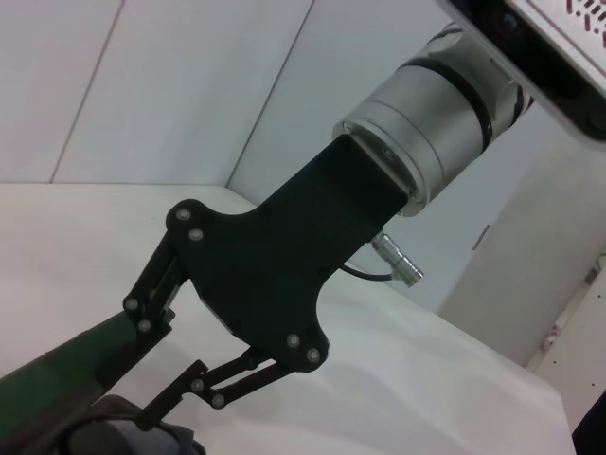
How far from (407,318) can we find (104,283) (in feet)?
1.43

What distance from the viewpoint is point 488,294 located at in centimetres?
162.0

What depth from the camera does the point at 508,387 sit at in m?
0.70

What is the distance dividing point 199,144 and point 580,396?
4.553ft

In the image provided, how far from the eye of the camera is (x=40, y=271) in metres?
0.42

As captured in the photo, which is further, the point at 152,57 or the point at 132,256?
the point at 152,57

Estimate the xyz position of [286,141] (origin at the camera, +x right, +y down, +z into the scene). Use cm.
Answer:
(-1.6, -13.8, 89.3)

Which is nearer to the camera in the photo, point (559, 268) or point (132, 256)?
point (132, 256)

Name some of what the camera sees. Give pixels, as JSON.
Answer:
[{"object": "case", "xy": [57, 371]}]

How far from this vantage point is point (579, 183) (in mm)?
1557

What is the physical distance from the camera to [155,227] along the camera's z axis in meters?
0.61

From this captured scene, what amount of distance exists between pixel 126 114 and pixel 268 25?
270 mm

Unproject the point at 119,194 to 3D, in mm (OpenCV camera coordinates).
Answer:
(-197, -40, 643)

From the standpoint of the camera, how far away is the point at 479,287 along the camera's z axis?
5.271 feet

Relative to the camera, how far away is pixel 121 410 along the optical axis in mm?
278

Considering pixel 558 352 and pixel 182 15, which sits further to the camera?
pixel 558 352

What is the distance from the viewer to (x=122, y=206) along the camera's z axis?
24.29 inches

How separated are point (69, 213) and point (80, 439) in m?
0.33
